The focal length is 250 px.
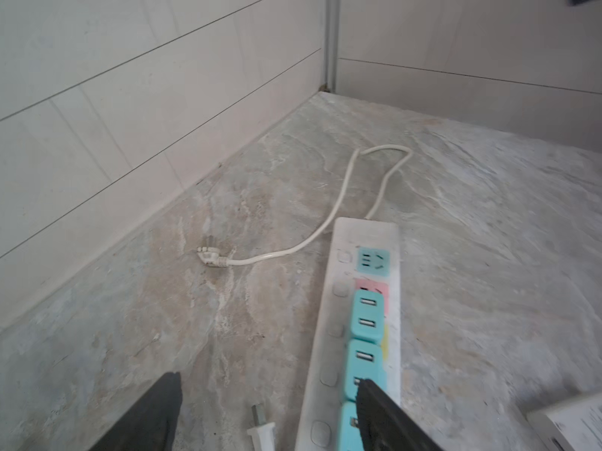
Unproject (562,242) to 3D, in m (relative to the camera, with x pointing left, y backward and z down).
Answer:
(-0.311, -0.343, 0.020)

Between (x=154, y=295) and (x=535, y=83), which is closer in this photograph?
(x=154, y=295)

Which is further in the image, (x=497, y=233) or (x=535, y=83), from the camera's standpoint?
(x=535, y=83)

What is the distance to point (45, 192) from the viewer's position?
0.986 ft

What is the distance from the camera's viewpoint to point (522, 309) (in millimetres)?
293

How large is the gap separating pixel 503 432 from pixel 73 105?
1.818 ft

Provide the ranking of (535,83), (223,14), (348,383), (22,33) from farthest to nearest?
(535,83) > (223,14) > (22,33) > (348,383)

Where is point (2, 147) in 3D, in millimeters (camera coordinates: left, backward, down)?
(345, -256, -86)

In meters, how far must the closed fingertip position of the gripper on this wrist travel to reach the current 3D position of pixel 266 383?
0.184

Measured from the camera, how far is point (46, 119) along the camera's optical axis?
0.911 ft

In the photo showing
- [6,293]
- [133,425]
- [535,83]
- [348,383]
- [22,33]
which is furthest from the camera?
[535,83]

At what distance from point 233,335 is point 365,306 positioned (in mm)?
155

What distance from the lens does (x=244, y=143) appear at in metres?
0.538

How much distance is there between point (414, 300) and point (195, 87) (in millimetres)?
439

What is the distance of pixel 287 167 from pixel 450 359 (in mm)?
349

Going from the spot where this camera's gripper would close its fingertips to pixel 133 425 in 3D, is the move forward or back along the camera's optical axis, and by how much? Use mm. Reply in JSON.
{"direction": "back", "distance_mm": 35}

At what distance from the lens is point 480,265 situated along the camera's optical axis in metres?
0.326

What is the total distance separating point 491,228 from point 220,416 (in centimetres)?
38.7

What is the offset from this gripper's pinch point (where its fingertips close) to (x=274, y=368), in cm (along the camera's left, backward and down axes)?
(1.7, -16.4, 8.6)

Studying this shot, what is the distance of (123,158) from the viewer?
0.362 metres

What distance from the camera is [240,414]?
23.1 cm

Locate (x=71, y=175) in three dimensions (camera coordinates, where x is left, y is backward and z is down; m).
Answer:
(0.318, -0.316, -0.066)

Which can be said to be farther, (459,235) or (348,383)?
(459,235)

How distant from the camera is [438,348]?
0.881 feet

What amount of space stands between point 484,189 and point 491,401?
27.3 centimetres

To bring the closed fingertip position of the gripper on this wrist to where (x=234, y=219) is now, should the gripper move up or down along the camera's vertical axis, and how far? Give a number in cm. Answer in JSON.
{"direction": "up", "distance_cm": 6.3}

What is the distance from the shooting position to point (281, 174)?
1.496ft
